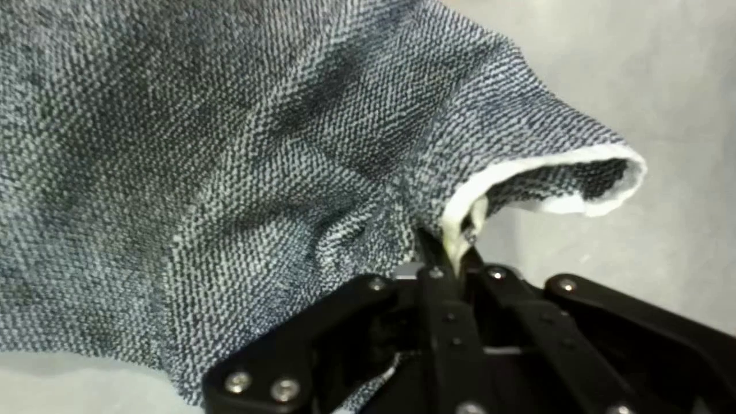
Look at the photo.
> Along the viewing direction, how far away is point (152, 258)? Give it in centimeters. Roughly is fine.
About 20 centimeters
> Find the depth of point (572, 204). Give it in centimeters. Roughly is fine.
About 17 centimeters
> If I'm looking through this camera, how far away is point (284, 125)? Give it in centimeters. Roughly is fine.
About 20 centimeters
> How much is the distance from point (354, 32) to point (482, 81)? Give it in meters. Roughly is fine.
About 0.06 meters
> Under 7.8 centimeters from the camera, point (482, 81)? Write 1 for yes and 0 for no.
0
